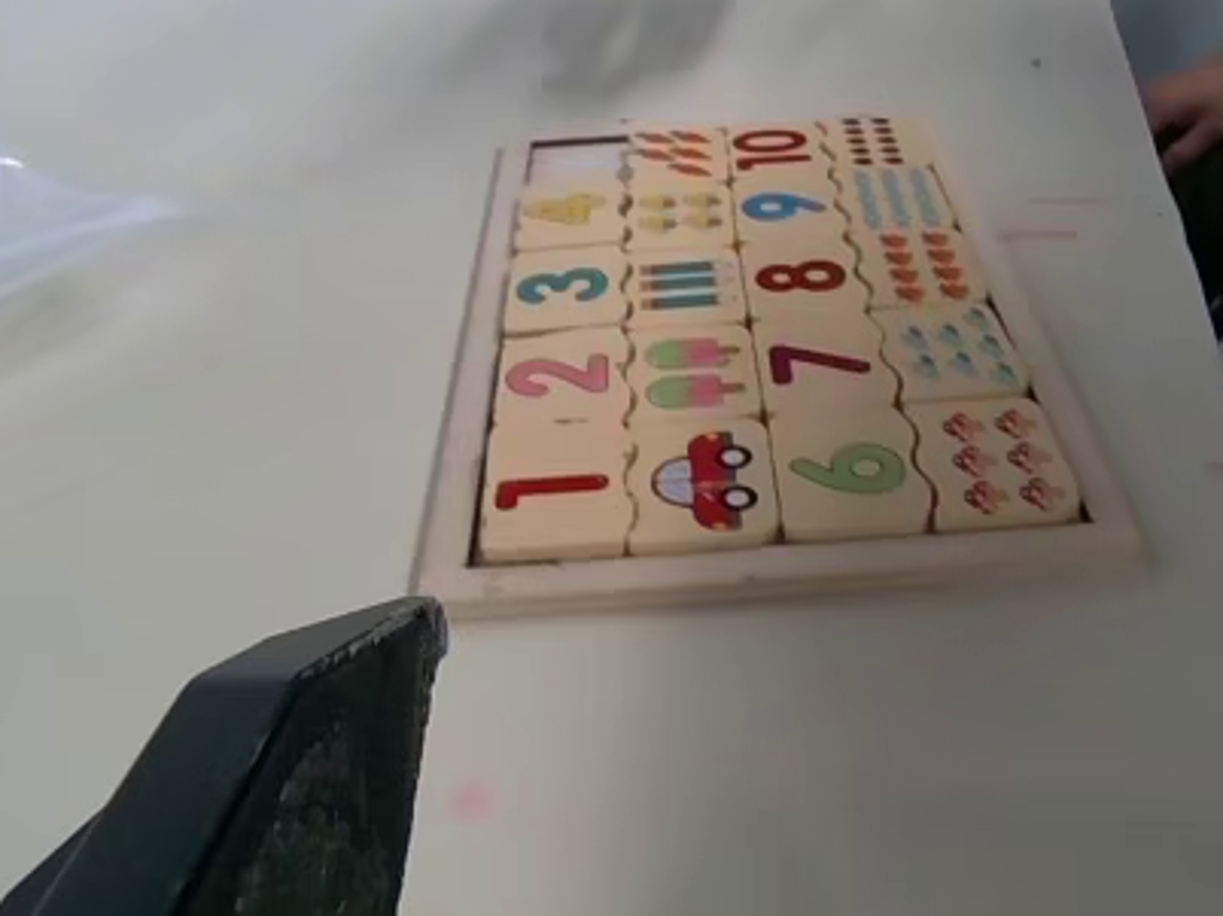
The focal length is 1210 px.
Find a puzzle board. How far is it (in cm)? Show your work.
Location: (752, 369)
Endpoints: (456, 378), (1045, 338)
Apparent size = √((1045 - 456)² + (378 - 338)²) = 590 px
Physical size ≈ 13.1 cm
Distance = focal length × physical size / apparent size = 1210 × 13.1 / 590 = 26.9 cm
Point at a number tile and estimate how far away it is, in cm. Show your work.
Location: (558, 479)
Endpoints: (482, 492), (628, 492)
Apparent size = 628 - 482 = 146 px
Physical size ≈ 2.8 cm
Distance = focal length × physical size / apparent size = 1210 × 2.8 / 146 = 23.2 cm
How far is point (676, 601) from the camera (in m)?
0.212
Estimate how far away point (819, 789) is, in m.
0.181
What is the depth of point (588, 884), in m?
0.169
